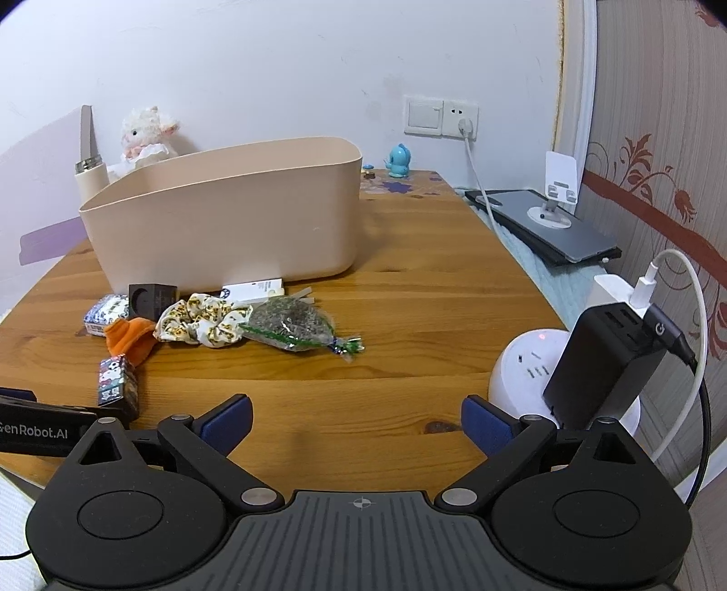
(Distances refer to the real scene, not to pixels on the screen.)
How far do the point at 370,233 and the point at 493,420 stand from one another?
0.351 metres

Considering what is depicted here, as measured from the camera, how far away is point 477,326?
0.276 meters

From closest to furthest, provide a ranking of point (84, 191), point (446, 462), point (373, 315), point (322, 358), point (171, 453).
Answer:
point (171, 453)
point (446, 462)
point (322, 358)
point (373, 315)
point (84, 191)

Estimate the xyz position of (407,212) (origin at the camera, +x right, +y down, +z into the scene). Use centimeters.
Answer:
(6.5, -15.9, 48.5)

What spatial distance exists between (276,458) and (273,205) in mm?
192

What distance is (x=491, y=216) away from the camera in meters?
0.581

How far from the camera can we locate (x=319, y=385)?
0.737 feet

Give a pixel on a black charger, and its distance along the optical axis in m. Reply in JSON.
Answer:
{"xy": [590, 363], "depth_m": 0.128}

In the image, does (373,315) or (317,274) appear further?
(317,274)

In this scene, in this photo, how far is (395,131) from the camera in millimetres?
661

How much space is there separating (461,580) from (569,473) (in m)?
0.037

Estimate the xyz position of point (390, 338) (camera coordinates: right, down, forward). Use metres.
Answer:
(0.021, 0.016, 0.263)

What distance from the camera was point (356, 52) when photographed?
0.543m

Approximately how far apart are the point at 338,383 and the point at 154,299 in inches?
6.75

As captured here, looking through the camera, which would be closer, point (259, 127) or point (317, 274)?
point (317, 274)

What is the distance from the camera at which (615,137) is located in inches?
19.95

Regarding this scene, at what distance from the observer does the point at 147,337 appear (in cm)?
23.8

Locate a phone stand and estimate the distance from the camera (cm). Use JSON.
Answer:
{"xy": [545, 223], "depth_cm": 56.8}

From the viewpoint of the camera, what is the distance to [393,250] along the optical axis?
38.6 cm
